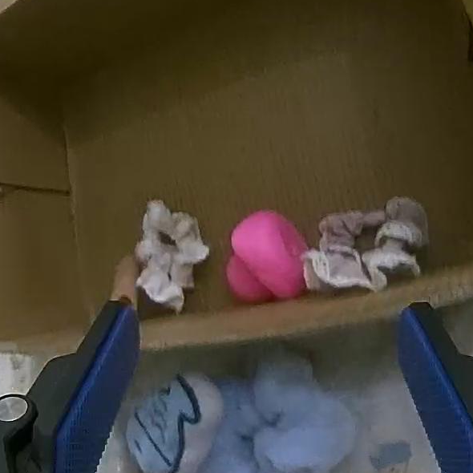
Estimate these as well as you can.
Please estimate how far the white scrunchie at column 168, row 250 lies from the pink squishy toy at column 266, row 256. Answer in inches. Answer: 3.0 inches
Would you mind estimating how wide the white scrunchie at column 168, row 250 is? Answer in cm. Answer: 3.6 centimeters
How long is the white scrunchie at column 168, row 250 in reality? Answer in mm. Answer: 51 millimeters
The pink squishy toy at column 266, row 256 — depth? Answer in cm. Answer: 22.5 centimeters
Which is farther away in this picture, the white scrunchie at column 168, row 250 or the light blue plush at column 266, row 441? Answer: the white scrunchie
